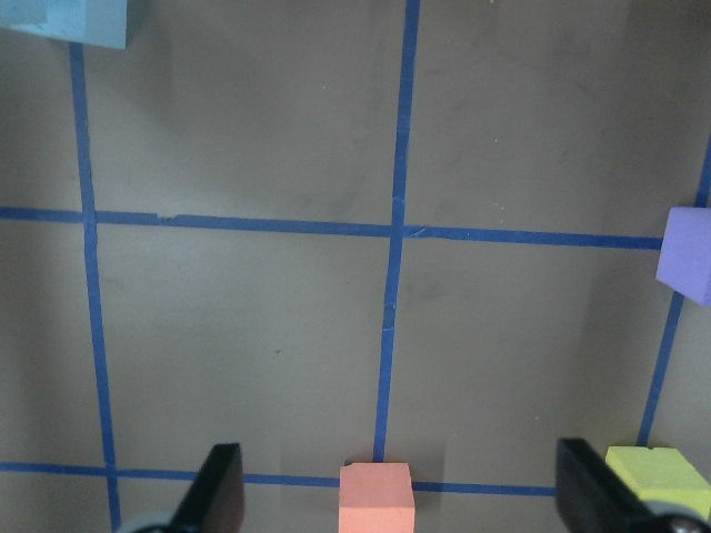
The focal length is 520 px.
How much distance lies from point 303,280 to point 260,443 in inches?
6.22

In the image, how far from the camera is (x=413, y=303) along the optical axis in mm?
423

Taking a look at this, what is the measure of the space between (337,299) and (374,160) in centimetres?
11.5

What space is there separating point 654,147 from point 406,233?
0.647 ft

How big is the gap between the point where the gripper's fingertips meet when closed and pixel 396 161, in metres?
0.27

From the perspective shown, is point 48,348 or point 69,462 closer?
point 48,348

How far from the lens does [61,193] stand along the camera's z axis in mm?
400

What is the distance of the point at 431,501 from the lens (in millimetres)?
474

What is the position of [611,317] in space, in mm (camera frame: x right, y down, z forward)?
(210, 40, 425)

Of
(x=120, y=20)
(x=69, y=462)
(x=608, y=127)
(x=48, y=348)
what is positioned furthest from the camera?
(x=69, y=462)

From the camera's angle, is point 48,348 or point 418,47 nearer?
point 418,47

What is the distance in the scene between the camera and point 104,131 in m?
0.39

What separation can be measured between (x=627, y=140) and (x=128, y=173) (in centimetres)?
37.9

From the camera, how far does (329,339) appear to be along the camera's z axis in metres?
0.43

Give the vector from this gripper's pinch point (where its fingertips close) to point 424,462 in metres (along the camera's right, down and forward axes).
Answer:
(0.049, 0.117, 0.303)

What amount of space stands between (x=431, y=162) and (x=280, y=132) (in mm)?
116

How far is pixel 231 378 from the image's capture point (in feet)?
1.45

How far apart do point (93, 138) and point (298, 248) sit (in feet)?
0.57

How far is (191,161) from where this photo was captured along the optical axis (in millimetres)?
393

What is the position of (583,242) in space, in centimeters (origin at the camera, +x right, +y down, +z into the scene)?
(17.9, -2.0, 40.8)

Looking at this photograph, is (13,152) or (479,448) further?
(479,448)

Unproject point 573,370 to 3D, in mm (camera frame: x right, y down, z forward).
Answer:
(184, 87, 438)

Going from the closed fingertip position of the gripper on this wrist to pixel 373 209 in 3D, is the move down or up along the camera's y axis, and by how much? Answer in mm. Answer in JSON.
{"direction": "up", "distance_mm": 104}

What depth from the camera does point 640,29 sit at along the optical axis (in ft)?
1.20

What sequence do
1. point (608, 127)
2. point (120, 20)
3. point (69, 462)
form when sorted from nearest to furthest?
point (120, 20)
point (608, 127)
point (69, 462)

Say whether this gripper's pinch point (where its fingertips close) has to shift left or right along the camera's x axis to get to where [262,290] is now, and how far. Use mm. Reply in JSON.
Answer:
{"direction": "left", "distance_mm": 89}

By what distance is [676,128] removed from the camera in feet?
1.26
